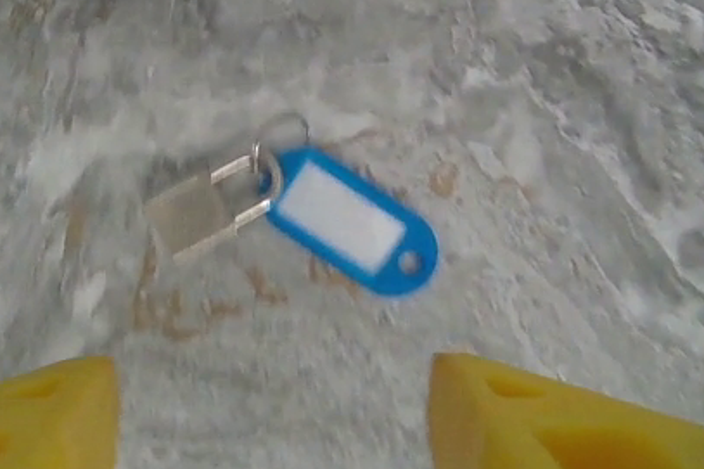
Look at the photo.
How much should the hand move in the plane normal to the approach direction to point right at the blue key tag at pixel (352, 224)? 0.8 inches right, 0.8 inches down
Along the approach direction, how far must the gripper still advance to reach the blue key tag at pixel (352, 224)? 3.0 inches
